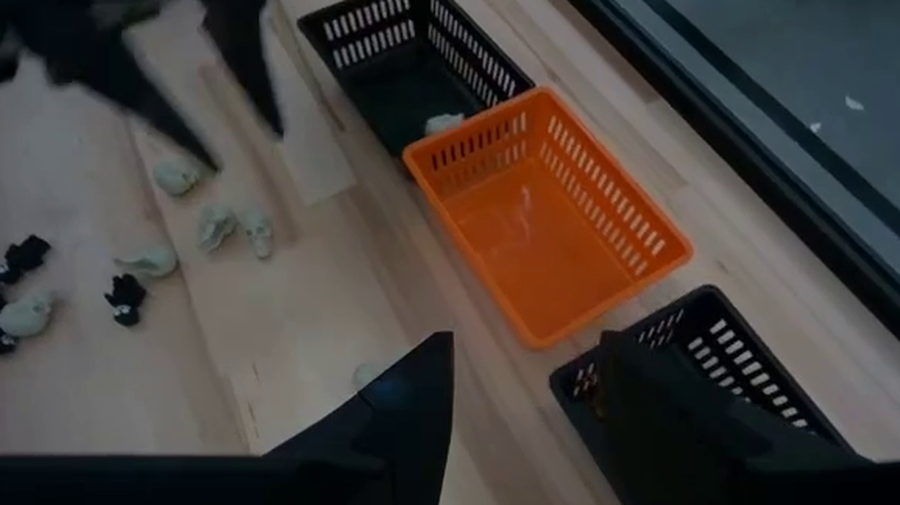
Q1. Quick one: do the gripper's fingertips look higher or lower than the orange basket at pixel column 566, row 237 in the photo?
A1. lower

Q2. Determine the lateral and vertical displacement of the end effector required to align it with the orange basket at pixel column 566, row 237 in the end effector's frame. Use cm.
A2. 5.4 to the right / 5.0 down

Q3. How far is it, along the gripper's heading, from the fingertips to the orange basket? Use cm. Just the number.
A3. 24.5

